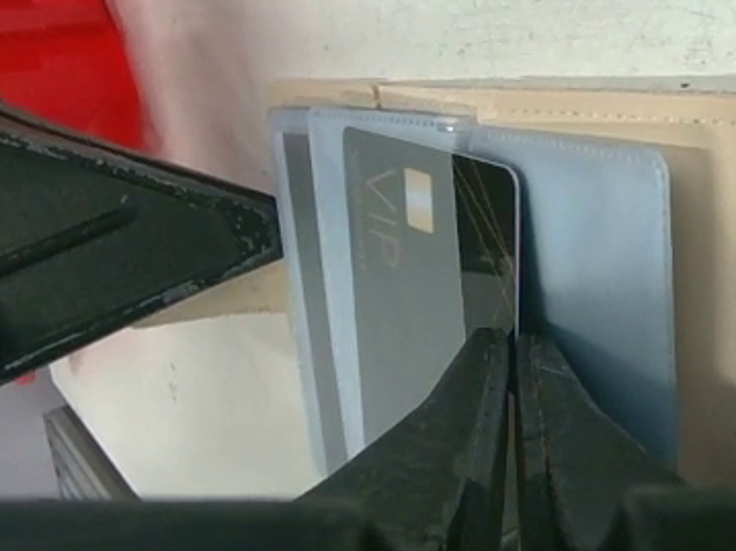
Distance of point x=199, y=58 from the lens? -> 27.5 cm.
Is point x=259, y=3 or is point x=632, y=105 the farther one from the camera? -> Point x=259, y=3.
How far from the camera would you say point x=409, y=150 is? -> 16.3 cm.
Point x=601, y=17 — depth? -> 12.2 cm.
Give the depth of point x=441, y=412 relative to the camera. -> 10.4 cm.
